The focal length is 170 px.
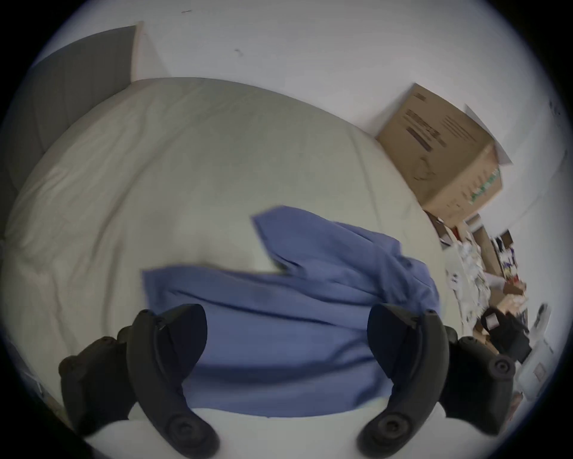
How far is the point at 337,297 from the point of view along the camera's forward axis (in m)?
0.221

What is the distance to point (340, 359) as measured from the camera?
17.5cm

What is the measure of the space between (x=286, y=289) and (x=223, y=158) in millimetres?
252

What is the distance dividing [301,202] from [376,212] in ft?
0.717

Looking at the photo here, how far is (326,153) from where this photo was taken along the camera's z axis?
1.468ft

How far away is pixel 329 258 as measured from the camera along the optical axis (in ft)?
0.809

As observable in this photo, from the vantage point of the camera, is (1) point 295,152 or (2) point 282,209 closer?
(2) point 282,209

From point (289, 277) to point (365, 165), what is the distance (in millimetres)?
497

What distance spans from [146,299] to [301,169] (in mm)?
355

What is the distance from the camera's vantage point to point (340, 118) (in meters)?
0.800

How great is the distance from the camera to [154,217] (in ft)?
0.602

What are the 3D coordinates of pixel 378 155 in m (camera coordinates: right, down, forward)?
(0.445, -0.363, 0.692)

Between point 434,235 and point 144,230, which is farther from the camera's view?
point 434,235

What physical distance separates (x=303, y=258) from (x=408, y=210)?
0.495 meters

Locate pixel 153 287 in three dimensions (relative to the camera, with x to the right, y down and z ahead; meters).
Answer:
(-0.148, 0.064, 0.145)

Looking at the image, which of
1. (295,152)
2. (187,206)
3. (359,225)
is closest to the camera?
(187,206)

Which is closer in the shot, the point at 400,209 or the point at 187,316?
the point at 187,316

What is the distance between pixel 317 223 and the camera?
0.261 m

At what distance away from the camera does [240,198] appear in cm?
25.2

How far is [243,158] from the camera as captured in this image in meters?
0.303

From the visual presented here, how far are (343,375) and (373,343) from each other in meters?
0.150

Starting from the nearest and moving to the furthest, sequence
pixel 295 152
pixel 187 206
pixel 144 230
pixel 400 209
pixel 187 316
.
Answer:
1. pixel 187 316
2. pixel 144 230
3. pixel 187 206
4. pixel 295 152
5. pixel 400 209

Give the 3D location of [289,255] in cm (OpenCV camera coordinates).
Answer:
(0.4, 3.4, 22.9)
